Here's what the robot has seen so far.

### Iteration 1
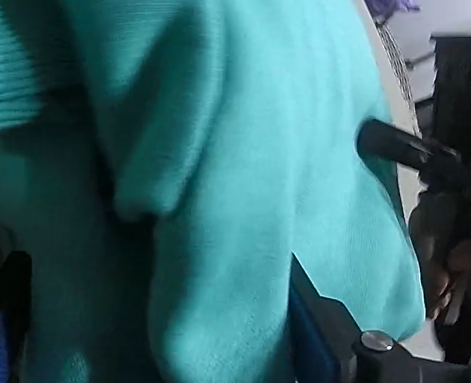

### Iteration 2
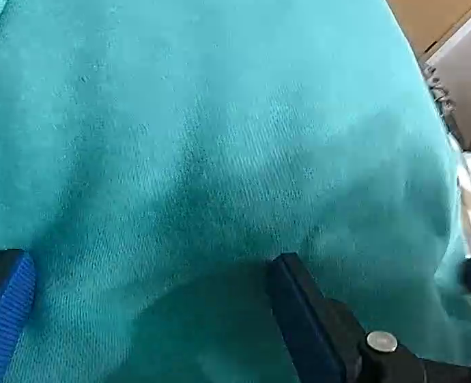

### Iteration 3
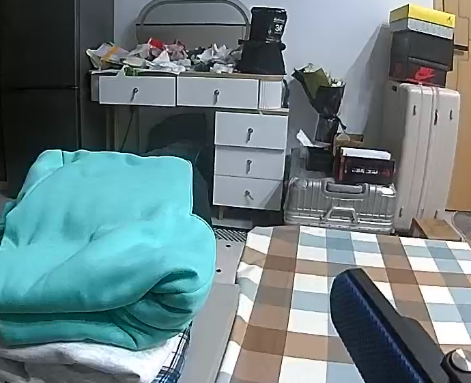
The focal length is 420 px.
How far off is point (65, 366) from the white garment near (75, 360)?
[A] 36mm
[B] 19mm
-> B
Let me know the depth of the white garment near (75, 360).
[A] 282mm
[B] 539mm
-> A
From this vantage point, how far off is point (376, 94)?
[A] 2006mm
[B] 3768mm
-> A
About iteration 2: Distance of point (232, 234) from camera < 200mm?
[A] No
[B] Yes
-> B
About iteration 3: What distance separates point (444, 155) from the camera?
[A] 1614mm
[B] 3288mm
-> A
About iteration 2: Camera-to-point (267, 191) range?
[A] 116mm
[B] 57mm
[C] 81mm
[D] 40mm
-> A
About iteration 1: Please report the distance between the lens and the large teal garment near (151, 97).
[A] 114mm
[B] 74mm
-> B
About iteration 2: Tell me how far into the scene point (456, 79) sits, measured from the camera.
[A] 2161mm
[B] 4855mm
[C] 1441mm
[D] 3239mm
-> A
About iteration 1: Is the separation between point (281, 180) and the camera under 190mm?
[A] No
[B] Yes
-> B
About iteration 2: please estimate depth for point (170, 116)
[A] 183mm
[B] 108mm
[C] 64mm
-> B
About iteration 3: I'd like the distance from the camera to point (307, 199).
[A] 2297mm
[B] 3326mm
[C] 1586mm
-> C
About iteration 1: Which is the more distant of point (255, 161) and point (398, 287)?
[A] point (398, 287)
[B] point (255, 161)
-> A
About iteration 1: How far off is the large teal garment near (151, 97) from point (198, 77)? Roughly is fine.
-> 9mm
